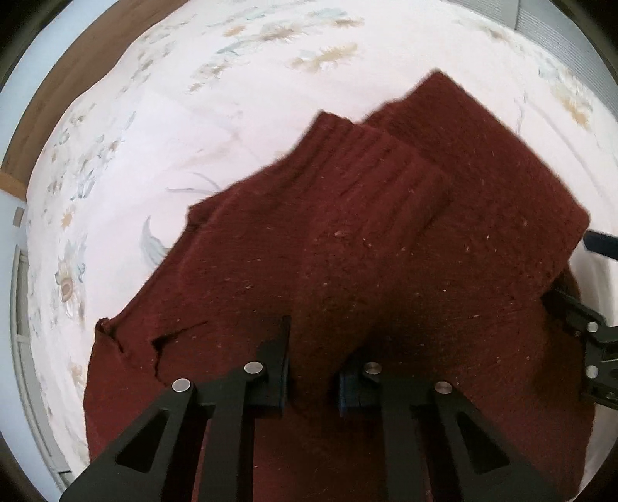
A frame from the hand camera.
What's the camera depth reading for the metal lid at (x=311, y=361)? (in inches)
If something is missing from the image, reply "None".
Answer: None
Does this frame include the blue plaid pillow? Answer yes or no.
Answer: no
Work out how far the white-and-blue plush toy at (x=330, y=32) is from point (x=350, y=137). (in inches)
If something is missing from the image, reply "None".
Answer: None
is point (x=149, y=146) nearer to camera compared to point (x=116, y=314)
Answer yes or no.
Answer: no
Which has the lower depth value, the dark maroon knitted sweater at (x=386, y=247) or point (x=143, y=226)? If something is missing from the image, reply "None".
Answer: dark maroon knitted sweater at (x=386, y=247)
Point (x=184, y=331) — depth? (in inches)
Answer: 4.7
